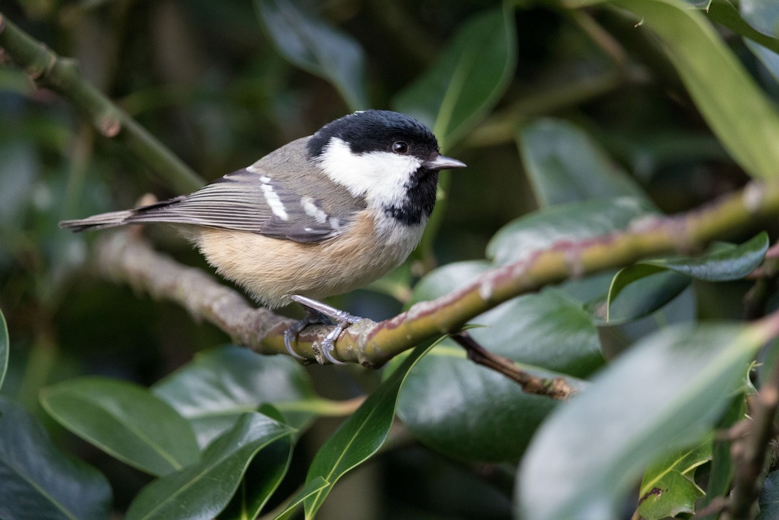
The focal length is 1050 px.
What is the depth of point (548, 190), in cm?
30.7
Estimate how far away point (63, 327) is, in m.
0.341
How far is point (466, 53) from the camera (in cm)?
31.3
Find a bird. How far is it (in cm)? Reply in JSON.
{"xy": [311, 216], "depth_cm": 28.3}
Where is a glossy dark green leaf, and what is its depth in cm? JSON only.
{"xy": [484, 390], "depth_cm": 23.8}
